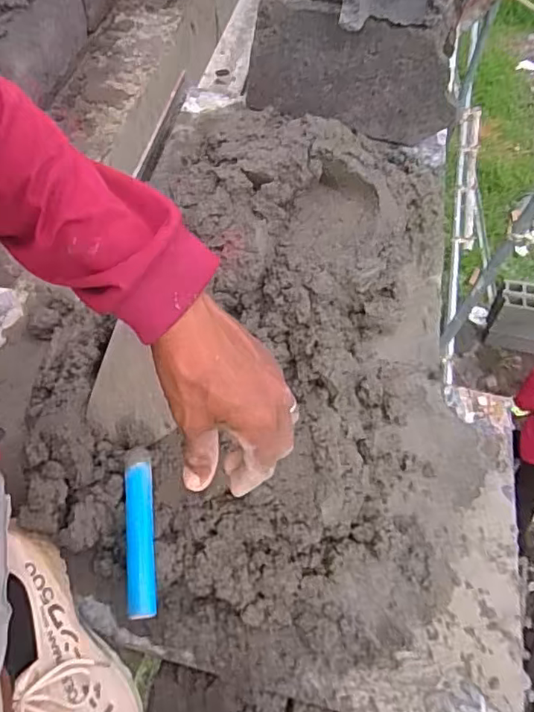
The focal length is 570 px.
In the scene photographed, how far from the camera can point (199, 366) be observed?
0.372 m

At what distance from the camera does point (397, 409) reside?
0.705m

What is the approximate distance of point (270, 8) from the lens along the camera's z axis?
828 millimetres

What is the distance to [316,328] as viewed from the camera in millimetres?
670

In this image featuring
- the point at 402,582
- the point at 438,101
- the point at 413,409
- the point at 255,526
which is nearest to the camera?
the point at 255,526

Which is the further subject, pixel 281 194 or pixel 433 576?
pixel 281 194

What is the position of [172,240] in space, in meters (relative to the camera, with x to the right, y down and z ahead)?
(-0.063, -0.076, 0.362)

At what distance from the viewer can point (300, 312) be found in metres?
0.680

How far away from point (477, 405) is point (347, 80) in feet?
1.793

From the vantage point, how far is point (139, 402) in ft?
2.138

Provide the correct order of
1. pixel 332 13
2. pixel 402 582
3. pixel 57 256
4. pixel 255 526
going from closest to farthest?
1. pixel 57 256
2. pixel 255 526
3. pixel 402 582
4. pixel 332 13

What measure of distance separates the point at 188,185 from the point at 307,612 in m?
0.539

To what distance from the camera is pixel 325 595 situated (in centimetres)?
61.1

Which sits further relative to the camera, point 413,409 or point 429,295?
point 429,295

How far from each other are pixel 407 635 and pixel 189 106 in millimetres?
855

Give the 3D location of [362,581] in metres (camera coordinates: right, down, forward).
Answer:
(0.095, 0.228, 0.625)

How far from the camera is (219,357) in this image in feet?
1.228

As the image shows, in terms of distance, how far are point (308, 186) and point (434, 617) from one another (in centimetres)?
53.0

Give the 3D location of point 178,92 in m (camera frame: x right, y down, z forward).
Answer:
(-0.174, -0.519, 1.056)

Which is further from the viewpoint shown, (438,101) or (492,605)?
(438,101)

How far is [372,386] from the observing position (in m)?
0.712

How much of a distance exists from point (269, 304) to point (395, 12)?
0.477 metres

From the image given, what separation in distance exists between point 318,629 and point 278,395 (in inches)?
11.92
